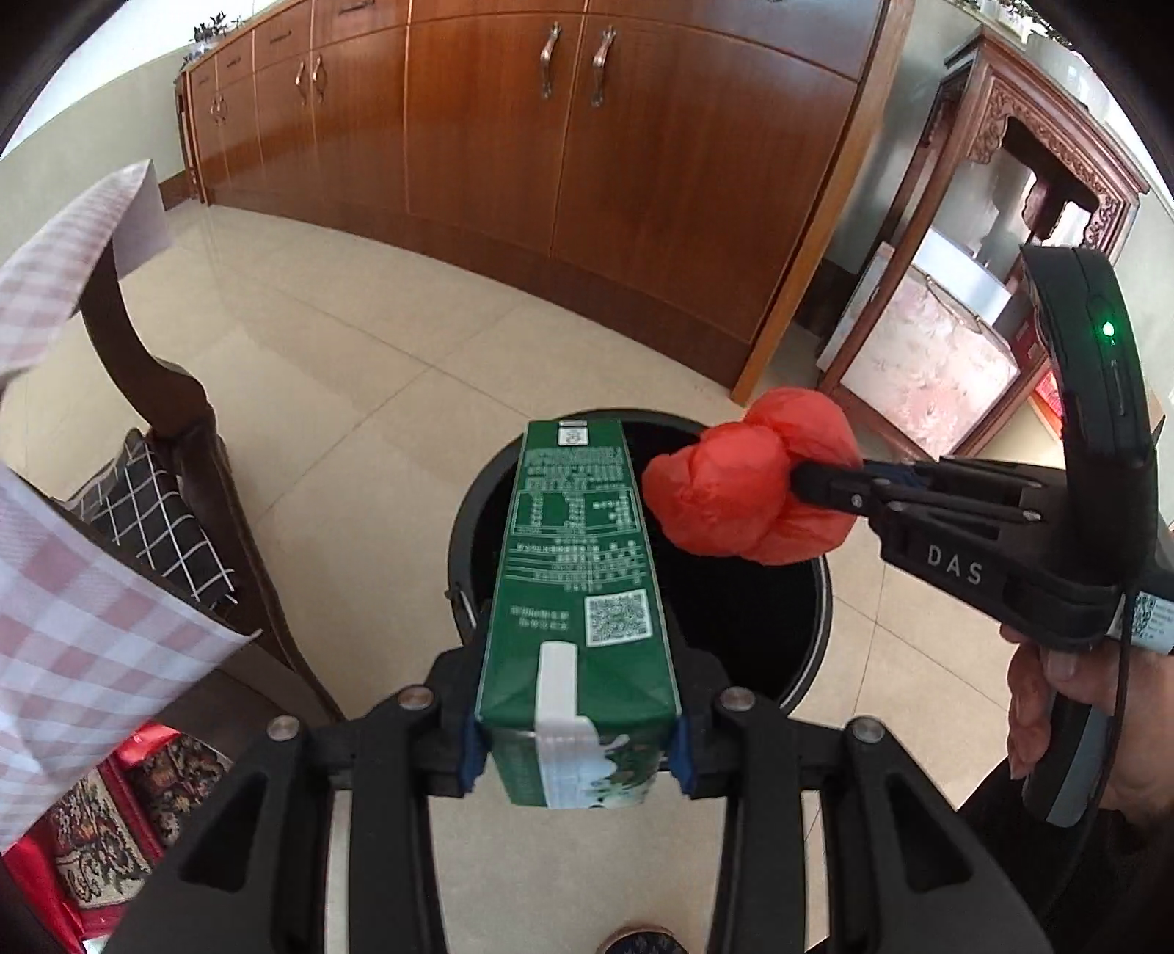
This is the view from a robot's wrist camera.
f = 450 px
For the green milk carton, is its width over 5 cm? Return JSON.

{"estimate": false}

